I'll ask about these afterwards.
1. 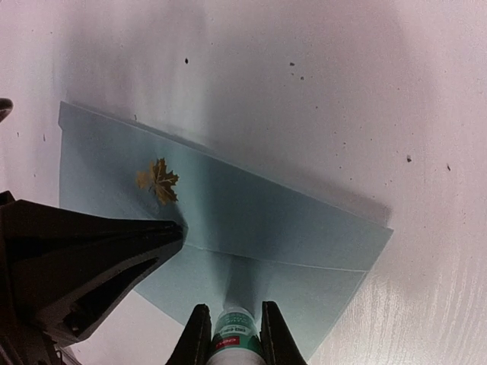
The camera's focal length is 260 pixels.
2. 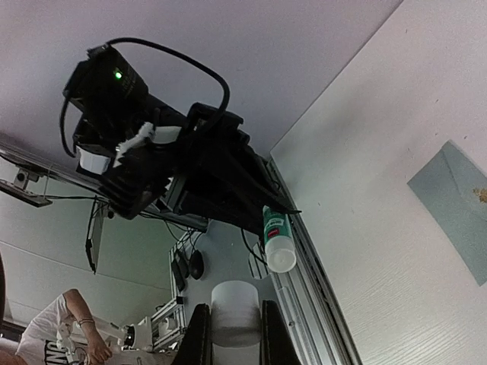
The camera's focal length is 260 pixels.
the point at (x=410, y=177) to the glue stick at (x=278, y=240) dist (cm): 37.1
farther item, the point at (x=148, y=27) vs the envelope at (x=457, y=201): point at (x=148, y=27)
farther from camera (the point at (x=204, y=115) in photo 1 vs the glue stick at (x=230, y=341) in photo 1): point at (x=204, y=115) in photo 1
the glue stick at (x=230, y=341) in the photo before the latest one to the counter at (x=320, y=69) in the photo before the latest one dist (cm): 9.9
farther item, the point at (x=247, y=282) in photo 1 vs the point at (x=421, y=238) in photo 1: point at (x=247, y=282) in photo 1
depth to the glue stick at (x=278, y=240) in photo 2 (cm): 15.8
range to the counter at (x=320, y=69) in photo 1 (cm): 8.6
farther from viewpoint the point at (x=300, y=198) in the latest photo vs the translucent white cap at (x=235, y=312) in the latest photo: point at (x=300, y=198) in the latest photo
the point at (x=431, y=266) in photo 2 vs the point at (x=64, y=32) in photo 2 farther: point at (x=64, y=32) in photo 2
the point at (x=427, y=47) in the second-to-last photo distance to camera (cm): 6.6
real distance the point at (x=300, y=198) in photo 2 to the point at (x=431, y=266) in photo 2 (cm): 34.3
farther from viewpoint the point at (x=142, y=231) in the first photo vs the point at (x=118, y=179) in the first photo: point at (x=118, y=179) in the first photo
